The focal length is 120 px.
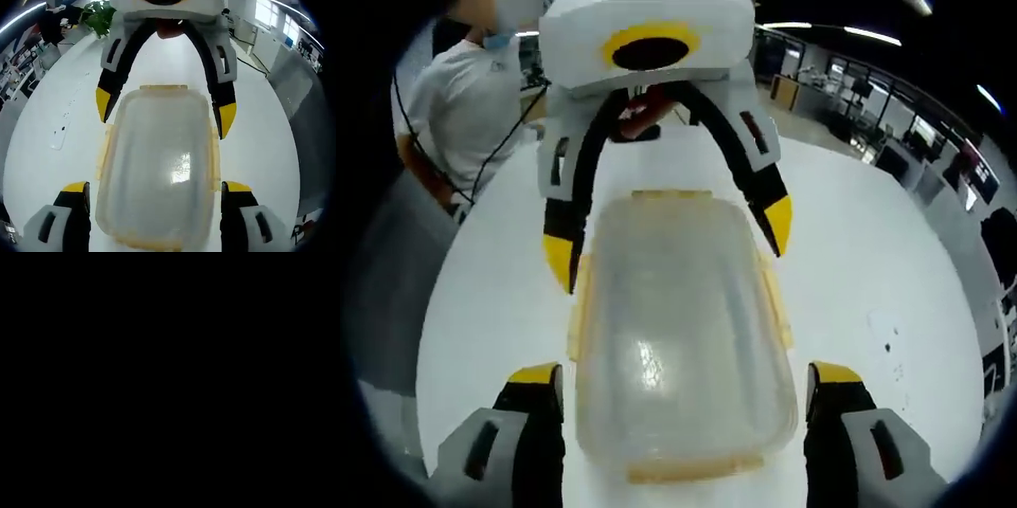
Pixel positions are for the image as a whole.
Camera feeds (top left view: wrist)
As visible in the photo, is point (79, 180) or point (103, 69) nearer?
point (103, 69)

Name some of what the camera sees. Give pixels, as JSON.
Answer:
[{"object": "clear plastic food container", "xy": [158, 167]}, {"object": "white tabletop", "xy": [45, 149]}]

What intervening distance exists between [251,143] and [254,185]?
80 millimetres

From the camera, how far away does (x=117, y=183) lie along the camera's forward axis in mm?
146

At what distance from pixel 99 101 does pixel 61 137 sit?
0.194m

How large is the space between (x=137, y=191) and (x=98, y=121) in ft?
0.529

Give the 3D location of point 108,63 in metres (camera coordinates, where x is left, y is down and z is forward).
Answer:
(0.060, -0.065, 0.101)

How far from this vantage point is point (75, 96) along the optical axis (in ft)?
0.878

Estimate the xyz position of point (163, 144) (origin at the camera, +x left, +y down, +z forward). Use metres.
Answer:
(0.007, 0.027, 0.174)

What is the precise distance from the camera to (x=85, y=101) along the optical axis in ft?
0.828

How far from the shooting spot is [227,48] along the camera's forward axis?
8.2 cm

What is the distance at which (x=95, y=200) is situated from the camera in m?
0.137

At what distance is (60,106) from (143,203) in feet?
1.187

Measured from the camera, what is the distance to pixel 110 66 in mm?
102

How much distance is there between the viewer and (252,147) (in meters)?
0.183

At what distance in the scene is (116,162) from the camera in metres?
0.164

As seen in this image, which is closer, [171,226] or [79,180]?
[171,226]

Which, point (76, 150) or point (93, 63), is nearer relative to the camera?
point (76, 150)
